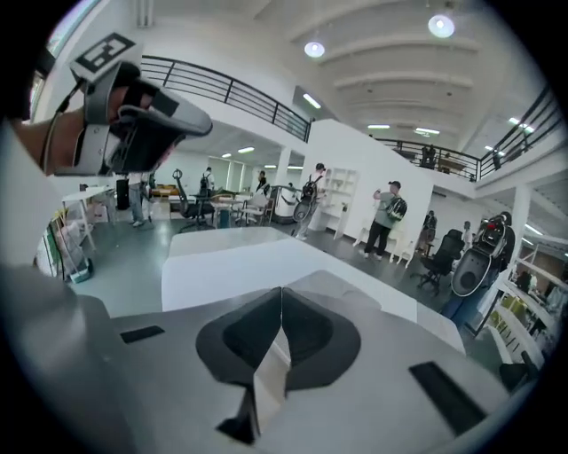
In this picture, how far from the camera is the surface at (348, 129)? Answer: approximately 3.14 metres
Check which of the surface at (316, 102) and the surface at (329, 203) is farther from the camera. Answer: the surface at (316, 102)
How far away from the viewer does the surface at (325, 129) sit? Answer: approximately 3.68 metres
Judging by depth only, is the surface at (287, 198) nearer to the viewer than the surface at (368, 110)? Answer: yes
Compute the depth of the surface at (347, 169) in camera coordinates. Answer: approximately 3.34 metres
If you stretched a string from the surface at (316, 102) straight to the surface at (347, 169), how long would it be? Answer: approximately 3.91 metres
